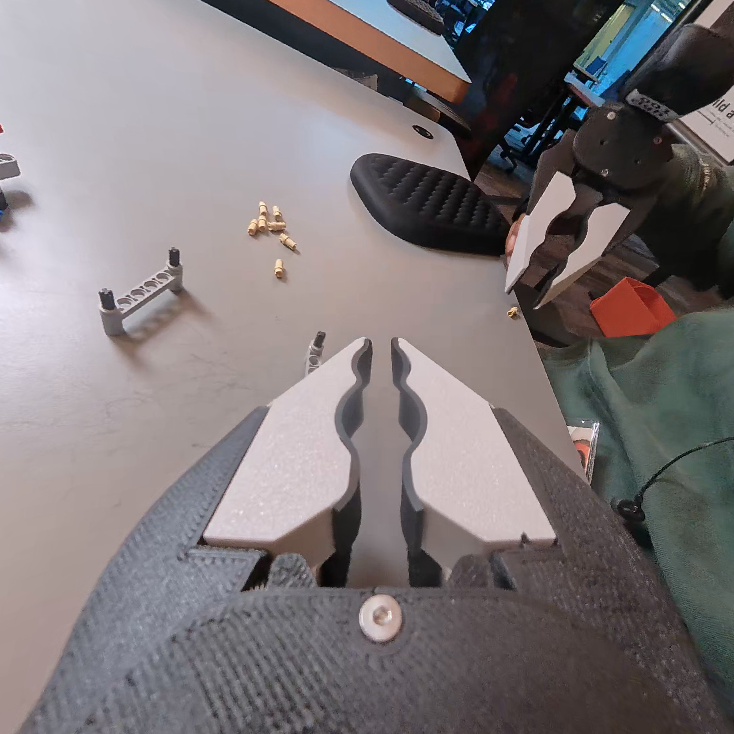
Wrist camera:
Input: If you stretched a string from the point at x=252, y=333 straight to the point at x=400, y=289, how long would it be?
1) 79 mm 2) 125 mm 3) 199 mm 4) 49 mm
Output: 2
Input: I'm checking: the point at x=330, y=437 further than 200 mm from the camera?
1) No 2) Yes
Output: 1
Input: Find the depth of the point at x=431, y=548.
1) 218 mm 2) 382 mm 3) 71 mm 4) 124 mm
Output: 3
